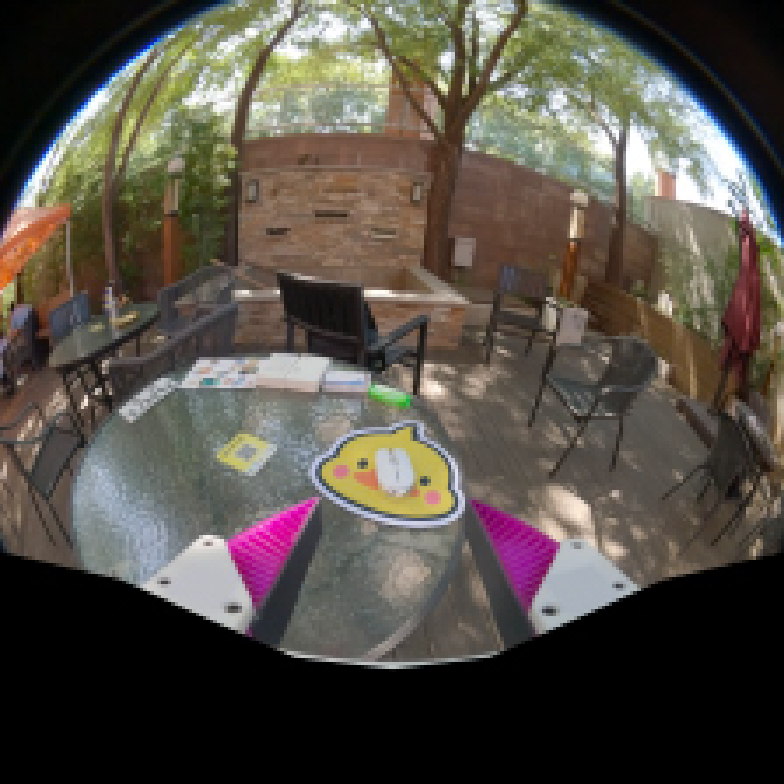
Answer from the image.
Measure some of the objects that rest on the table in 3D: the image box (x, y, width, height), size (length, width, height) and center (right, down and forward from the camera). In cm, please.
1. yellow duck mouse pad: [312, 420, 154, 108], [22.3, 22.2, 2.9], [0.0, 12.8, 47.3] cm

